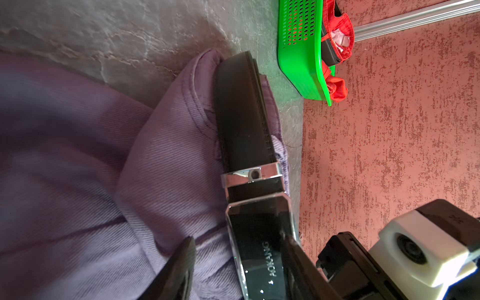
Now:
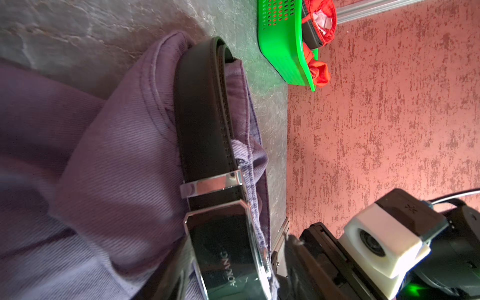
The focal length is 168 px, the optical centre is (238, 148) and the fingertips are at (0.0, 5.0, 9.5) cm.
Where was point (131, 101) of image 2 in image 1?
[175, 104]
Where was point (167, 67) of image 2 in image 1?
[204, 75]
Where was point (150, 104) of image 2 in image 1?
[191, 105]
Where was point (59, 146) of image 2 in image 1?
[118, 145]
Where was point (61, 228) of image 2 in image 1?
[115, 215]
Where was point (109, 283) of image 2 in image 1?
[146, 271]
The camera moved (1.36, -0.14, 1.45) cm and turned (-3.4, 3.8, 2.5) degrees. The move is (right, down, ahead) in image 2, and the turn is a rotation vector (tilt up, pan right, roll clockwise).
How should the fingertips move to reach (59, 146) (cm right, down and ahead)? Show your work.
In image 1: (118, 145)
Lens distortion: small
Without the rotation = (118, 145) rotated by (3.4, -3.8, -2.5) degrees = (100, 140)
Parallax in x = 100 − 59 = 41 px
Pixels from centre = 100 − 238 = -138 px
Depth = (focal length × move right − pixels from centre × move ahead) ÷ parallax = (168 × 1.36 − (-138) × 1.45) ÷ 41 = (228.48 − (-200.1)) ÷ 41 = 428.58 ÷ 41 = 10.5 cm
Right of the camera = (x − centre x) × depth ÷ focal length = (59 − 238) × 10.5 ÷ 168 = -11.2 cm
Down from the camera = (y − centre y) × depth ÷ focal length = (146 − 148) × 10.5 ÷ 168 = -0.1 cm
Offset = (right, down, depth) − fingertips = (-11.2, -0.1, 10.5) − (0.0, 5.0, 9.5) = (-11.2, -5.1, 1.0) cm
If I closed now, would that point be between the fingertips? no
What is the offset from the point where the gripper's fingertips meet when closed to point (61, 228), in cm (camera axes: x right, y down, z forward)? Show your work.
In image 1: (115, 215)
Lens distortion: small
Without the rotation = (115, 215) rotated by (3.4, -3.8, -2.5) degrees = (103, 212)
Parallax in x = 103 − 61 = 42 px
Pixels from centre = 103 − 238 = -135 px
Depth = (focal length × move right − pixels from centre × move ahead) ÷ parallax = (168 × 1.36 − (-135) × 1.45) ÷ 42 = (228.48 − (-195.75)) ÷ 42 = 424.23 ÷ 42 = 10.1 cm
Right of the camera ≈ -10.7 cm
Down from the camera ≈ 4.5 cm
Offset = (right, down, depth) − fingertips = (-10.7, 4.5, 10.1) − (0.0, 5.0, 9.5) = (-10.7, -0.5, 0.6) cm
If I closed now, would that point be between the fingertips? no
